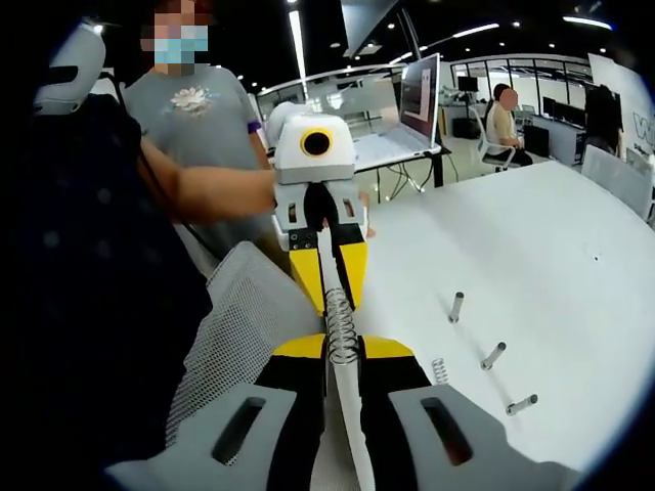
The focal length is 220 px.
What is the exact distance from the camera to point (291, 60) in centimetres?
368.7

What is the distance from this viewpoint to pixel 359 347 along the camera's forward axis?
9.4 cm

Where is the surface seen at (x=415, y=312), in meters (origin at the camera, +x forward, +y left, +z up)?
(0.306, -0.121, -0.109)

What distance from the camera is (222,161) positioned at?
42.9 centimetres

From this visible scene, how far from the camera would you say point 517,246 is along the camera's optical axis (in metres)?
0.337

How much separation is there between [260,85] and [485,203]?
18.934 feet

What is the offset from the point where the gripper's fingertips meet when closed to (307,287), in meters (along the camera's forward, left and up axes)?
(0.015, 0.023, 0.031)

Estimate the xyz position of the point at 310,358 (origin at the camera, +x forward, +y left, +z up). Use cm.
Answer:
(8.3, 1.1, -5.0)

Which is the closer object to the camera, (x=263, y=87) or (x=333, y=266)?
(x=333, y=266)

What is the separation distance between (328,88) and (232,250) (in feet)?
17.521

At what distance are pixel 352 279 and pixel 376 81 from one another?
217.65 inches

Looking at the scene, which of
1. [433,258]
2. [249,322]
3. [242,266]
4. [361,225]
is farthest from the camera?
[433,258]

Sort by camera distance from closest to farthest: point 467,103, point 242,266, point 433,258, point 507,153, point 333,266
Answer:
point 242,266 → point 433,258 → point 333,266 → point 507,153 → point 467,103

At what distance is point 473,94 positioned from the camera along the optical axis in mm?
3334

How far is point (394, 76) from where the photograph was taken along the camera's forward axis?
411.2cm

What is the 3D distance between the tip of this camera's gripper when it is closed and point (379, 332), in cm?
19.4

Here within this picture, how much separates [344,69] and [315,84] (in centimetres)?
83.4

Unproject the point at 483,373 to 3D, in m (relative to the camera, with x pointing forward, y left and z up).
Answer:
(0.190, -0.188, -0.169)

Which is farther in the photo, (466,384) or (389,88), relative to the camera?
(389,88)

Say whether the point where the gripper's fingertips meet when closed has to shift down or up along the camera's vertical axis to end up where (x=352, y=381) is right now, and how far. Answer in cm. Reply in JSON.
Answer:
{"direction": "down", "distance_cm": 12.2}

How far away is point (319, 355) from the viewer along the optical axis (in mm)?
87

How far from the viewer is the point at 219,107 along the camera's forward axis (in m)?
0.396

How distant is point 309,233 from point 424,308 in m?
0.238

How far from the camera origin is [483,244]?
1.223 feet

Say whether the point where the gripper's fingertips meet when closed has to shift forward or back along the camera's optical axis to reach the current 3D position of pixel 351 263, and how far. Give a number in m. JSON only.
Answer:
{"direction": "forward", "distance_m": 0.027}

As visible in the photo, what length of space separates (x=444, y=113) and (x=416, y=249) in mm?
4974

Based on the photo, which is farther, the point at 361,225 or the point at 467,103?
the point at 467,103
